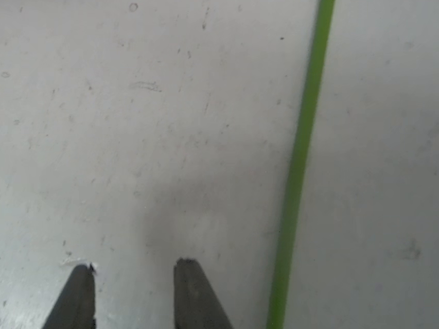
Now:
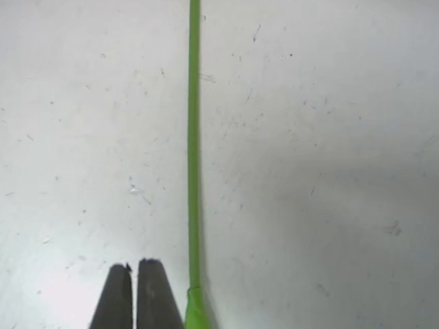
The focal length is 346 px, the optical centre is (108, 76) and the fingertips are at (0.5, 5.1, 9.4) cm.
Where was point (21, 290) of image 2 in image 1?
out of view
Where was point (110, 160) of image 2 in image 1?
[33, 222]
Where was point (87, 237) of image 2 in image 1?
out of view
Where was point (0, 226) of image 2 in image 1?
out of view
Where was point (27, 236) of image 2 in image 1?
out of view
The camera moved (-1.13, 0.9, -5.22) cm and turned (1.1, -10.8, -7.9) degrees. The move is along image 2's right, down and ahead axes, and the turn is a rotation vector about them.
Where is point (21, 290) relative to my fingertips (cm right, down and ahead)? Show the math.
Same point in image 1: out of view, so can't triangulate
Depth: about 18.1 cm
Right of the camera: about -4.6 cm
Down from the camera: about 10.5 cm
From the fingertips = (right, down, depth) - fingertips = (-4.6, 10.5, 18.1) - (0.5, 5.1, 9.4) = (-5.1, 5.4, 8.7) cm
Would closing now pinch that exact spot? no
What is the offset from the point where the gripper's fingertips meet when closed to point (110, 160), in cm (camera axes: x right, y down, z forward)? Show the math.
Same point in image 1: (33, 222)
Lens distortion: small
Corrected for the turn = (33, 222) rotated by (-1.1, 10.8, 7.9) degrees = (80, 219)
Disparity in y = 219 - 160 = 59 px
Pixels from centre = 219 - 76 = 143 px
Depth = (focal length * move down - pixels from centre * move ahead) / disparity = (346 * 0.9 - 143 * (-5.22)) / 59 = (311.4 - (-746.46)) / 59 = 1057.86 / 59 = 17.9 cm
Right of the camera: about 0.1 cm
Down from the camera: about 4.1 cm
From the fingertips = (right, down, depth) - fingertips = (0.1, 4.1, 17.9) - (0.5, 5.1, 9.4) = (-0.4, -1.0, 8.5) cm
Would closing now pinch that exact spot? no
